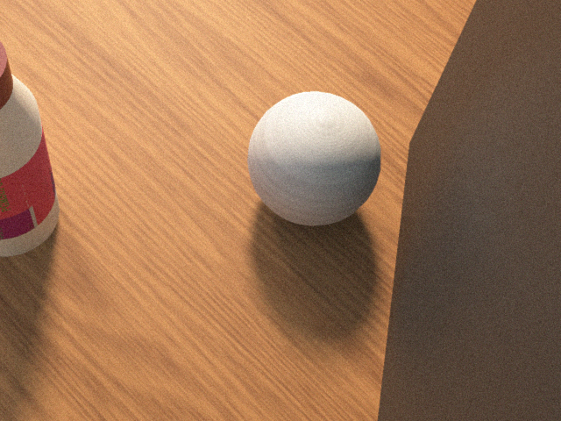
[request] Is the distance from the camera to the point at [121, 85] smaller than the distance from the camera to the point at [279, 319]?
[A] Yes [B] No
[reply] B
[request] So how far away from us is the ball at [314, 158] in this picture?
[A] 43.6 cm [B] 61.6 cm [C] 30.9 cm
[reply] C
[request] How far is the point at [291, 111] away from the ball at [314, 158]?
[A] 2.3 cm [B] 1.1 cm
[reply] A
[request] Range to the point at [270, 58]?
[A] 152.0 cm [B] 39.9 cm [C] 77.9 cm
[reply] B
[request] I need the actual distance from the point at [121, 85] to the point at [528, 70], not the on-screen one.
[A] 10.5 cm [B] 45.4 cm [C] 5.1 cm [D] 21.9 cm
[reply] D
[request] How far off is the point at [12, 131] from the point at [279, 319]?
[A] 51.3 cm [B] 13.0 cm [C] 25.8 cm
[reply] B
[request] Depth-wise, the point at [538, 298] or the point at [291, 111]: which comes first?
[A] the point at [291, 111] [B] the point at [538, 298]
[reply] B
